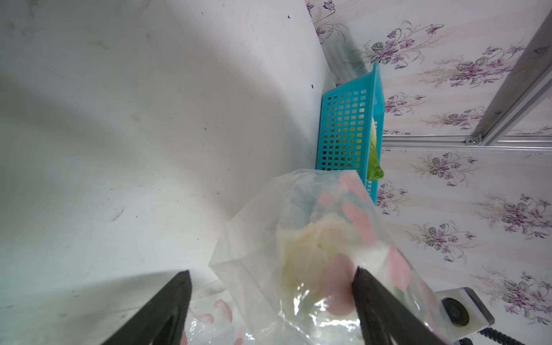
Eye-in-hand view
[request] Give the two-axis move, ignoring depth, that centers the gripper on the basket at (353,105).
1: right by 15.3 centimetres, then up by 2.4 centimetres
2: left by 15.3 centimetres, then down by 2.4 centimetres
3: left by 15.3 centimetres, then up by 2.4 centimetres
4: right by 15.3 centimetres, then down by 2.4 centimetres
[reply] 1
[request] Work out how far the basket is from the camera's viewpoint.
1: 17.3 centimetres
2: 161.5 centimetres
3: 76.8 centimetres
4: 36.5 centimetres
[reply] 4
